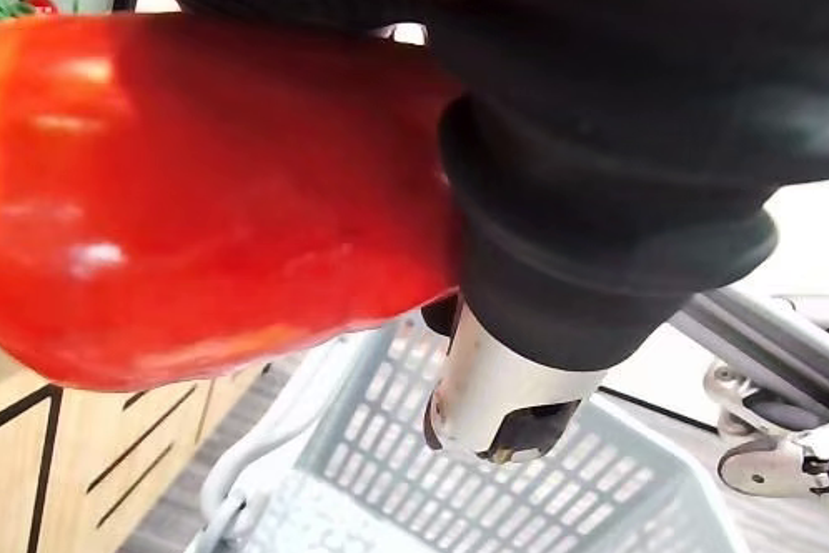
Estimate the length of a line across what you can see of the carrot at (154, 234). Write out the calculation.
Physical size ≈ 5.2 cm
Edge pixels: (138, 390), (179, 14)
Size in pixels = √((179 − 138)² + (390 − 14)²) = 378 px
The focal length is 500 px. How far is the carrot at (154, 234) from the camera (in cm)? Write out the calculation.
Distance from the camera = focal length × physical size ÷ size in pixels = 500 × 5.2 ÷ 378 = 6.9 cm
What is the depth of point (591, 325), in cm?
7.3
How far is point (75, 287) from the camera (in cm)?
6.4
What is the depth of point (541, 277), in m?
0.068
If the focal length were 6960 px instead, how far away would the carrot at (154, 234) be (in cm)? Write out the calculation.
Distance from the camera = focal length × physical size ÷ size in pixels = 6960 × 5.2 ÷ 378 = 95.7 cm
